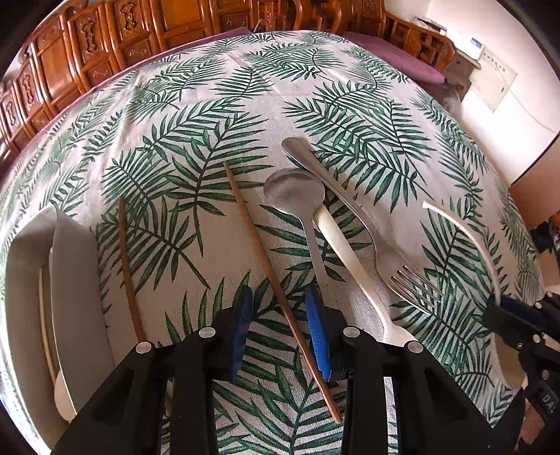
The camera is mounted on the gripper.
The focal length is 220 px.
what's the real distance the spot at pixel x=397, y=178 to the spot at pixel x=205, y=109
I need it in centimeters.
approx. 21.1 centimeters

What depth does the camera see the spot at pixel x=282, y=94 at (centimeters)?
approx. 21.2 centimeters

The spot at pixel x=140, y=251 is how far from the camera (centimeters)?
approx. 13.7 centimeters

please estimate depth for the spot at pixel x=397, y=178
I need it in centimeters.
approx. 16.8 centimeters

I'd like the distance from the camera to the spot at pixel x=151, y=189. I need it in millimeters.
approx. 158 millimeters

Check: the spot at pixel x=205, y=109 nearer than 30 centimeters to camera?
yes

